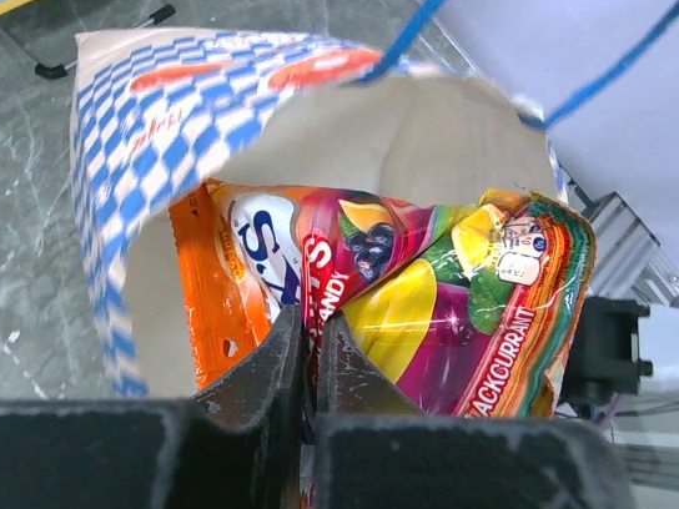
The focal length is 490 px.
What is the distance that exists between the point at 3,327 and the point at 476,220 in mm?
383

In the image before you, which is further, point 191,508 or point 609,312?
point 609,312

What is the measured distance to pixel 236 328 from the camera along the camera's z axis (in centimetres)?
15.4

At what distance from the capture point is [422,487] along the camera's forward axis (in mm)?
30

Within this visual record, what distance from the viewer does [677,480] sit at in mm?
896

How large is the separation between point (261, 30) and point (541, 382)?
1.693 ft

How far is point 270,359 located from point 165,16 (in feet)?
1.67

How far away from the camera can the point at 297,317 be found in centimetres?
13.0

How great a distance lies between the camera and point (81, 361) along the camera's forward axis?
1.262ft

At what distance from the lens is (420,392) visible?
0.14 meters

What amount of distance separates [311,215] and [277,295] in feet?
0.09

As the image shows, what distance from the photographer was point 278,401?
0.261 ft

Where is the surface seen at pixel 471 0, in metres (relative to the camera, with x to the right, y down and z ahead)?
(0.174, -0.336, 0.646)

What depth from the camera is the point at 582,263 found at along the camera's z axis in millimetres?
146

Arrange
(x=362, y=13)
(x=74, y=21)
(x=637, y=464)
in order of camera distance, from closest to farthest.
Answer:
(x=74, y=21), (x=362, y=13), (x=637, y=464)

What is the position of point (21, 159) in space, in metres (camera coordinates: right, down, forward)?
(-0.272, -0.082, 0.415)

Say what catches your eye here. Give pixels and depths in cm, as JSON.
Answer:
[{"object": "yellow-purple packet", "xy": [466, 319], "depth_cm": 14.0}, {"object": "orange packet", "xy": [209, 296], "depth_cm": 15.6}, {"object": "red snack packet", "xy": [321, 270], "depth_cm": 13.8}]

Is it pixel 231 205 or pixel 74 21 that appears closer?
pixel 231 205
